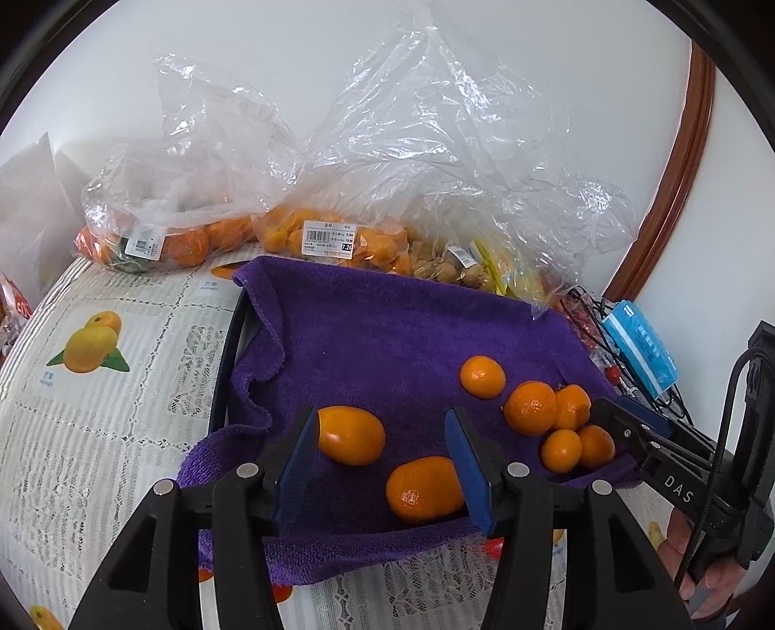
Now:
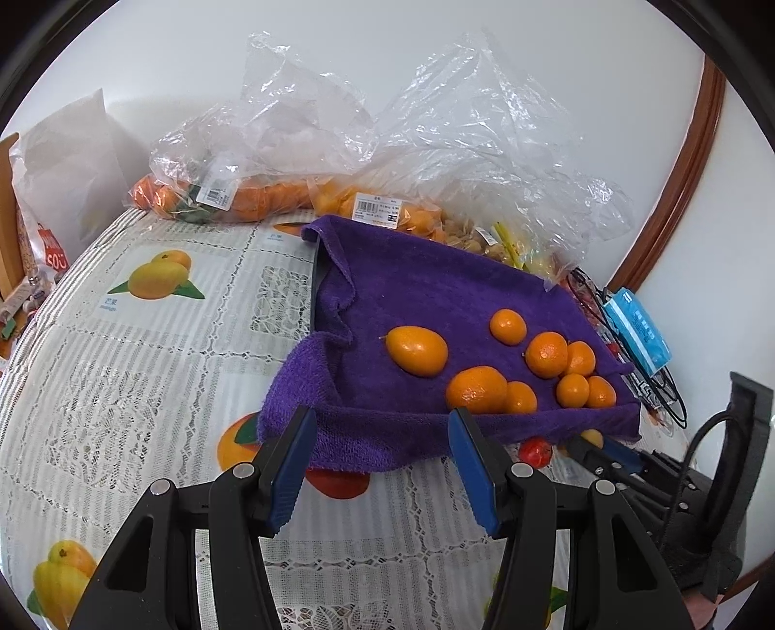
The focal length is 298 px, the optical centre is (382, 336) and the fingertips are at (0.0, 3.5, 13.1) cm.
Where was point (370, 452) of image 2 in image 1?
[283, 571]
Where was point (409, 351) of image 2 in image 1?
[333, 440]
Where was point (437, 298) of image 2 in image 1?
[395, 346]
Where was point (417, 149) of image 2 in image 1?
[355, 165]
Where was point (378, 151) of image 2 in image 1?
[306, 174]
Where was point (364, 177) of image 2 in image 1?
[310, 201]
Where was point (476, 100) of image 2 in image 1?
[422, 93]
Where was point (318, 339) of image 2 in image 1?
[212, 441]
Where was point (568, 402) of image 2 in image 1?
[556, 466]
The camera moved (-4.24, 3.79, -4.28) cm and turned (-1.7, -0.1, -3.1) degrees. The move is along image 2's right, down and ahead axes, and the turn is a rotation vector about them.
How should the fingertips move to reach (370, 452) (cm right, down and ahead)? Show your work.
Same point in image 1: (283, 571)
Lens distortion: too large to triangulate
Depth by eye ≈ 13.5 cm
Right of the camera ≈ -0.5 cm
Down from the camera ≈ 5.5 cm
From the fingertips = (right, down, depth) - fingertips = (-0.5, 5.5, 13.5) - (0.0, 3.5, 13.1) = (-0.5, 2.0, 0.4) cm
Would closing now pinch that exact spot? no
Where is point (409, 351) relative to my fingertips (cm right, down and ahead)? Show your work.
Same point in image 1: (333, 440)
Lens distortion: small
Without the rotation = (333, 440) rotated by (1.7, 0.1, 3.1) degrees = (329, 427)
Shift in x = 329 - 409 = -80 px
Pixels from centre = 329 - 382 = -53 px
Depth = (focal length × move right - pixels from centre × move ahead) / shift = (298 × (-4.24) - (-53) × (-4.28)) / (-80) = (-1263.52 - 226.84) / (-80) = -1490.36 / (-80) = 18.6 cm
Right of the camera = (x - centre x) × depth / focal length = (409 - 382) × 18.6 / 298 = 1.7 cm
Down from the camera = (y - centre y) × depth / focal length = (351 - 336) × 18.6 / 298 = 0.9 cm
From the fingertips = (right, down, depth) - fingertips = (1.7, 0.9, 18.6) - (0.0, 3.5, 13.1) = (1.7, -2.6, 5.5) cm
Would closing now pinch that exact spot? no
